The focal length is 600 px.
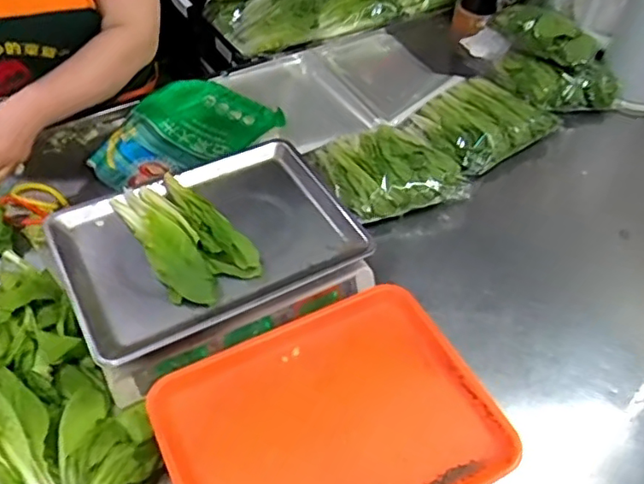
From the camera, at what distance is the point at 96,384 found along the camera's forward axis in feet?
2.255

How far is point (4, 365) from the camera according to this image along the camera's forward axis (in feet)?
2.200

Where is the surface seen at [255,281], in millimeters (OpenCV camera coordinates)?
(-77, 46, 701)

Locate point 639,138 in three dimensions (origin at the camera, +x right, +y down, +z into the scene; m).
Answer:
(0.565, -0.183, 1.069)

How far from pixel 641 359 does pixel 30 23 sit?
0.928m

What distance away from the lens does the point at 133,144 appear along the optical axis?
96.8 centimetres

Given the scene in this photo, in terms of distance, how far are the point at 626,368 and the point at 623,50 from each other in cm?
61.9

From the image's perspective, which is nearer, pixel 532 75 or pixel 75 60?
pixel 75 60

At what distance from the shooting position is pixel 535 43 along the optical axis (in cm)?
102.6

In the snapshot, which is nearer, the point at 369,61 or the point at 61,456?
the point at 61,456

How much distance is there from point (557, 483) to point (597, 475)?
0.045 m

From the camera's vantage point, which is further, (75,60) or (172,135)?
(172,135)

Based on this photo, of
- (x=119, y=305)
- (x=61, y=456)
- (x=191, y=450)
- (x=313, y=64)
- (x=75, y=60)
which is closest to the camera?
(x=191, y=450)

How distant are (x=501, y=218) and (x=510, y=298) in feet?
0.695

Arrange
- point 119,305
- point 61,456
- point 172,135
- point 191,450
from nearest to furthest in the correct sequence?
point 191,450, point 61,456, point 119,305, point 172,135

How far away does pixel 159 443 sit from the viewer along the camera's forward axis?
55.2 cm

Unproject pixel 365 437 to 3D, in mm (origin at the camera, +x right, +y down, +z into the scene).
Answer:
(42, 188, 580)

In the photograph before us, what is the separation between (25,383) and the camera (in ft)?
2.185

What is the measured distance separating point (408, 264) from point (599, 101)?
0.476m

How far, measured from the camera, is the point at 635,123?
106.3cm

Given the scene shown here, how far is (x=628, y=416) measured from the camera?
694mm

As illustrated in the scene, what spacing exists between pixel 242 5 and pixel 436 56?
405 millimetres

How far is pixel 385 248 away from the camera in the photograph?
86.8 centimetres
